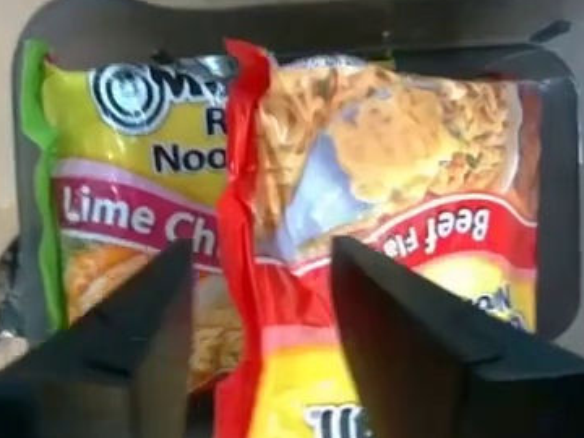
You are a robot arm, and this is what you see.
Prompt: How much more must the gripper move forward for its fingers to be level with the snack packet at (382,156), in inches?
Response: The snack packet at (382,156): 1.2 inches.

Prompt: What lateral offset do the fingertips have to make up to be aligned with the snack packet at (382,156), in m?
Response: About 0.030 metres right, I think.

